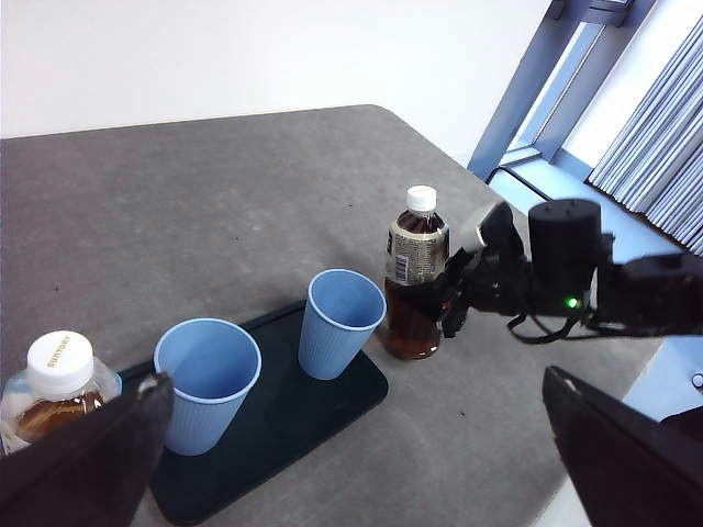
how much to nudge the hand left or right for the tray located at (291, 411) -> Left 7.3 cm
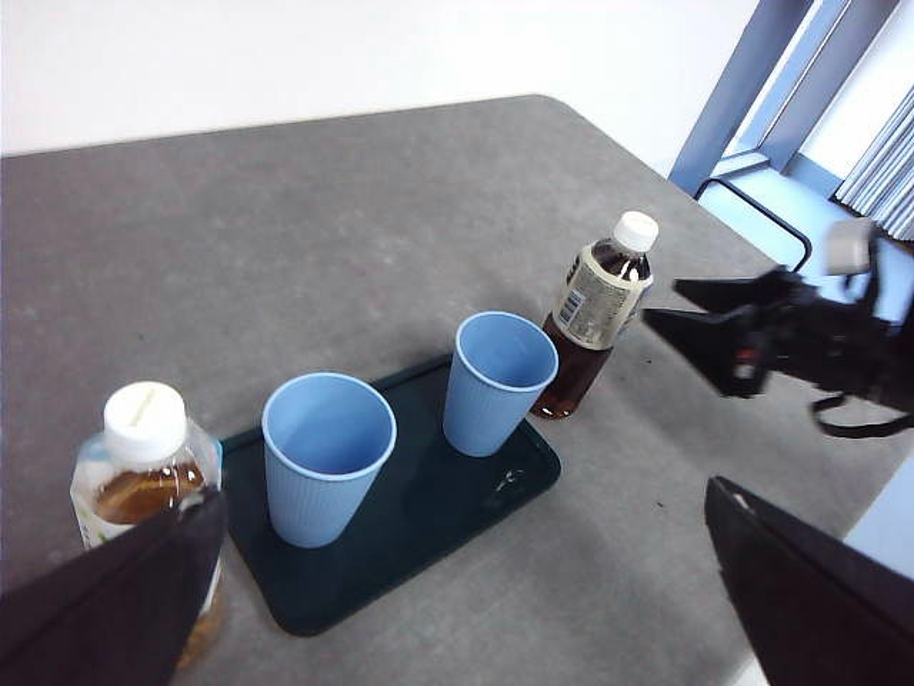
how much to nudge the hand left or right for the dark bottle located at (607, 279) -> Right 10.9 cm
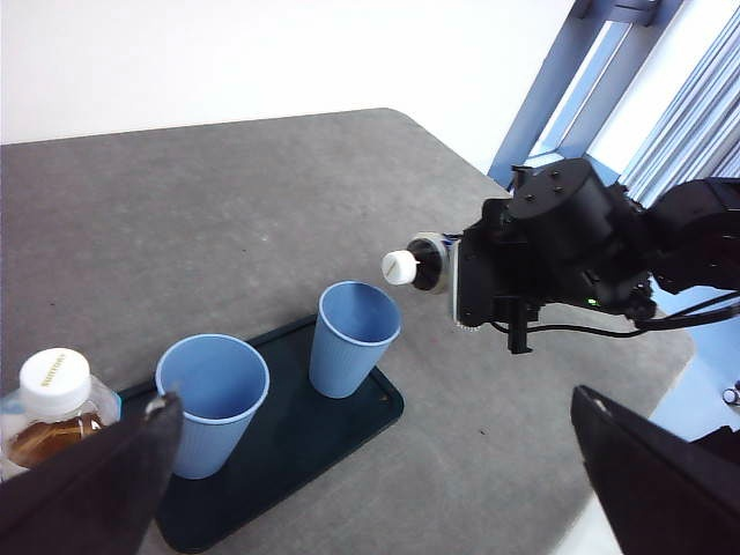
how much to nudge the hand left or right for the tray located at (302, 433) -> Left 7.7 cm
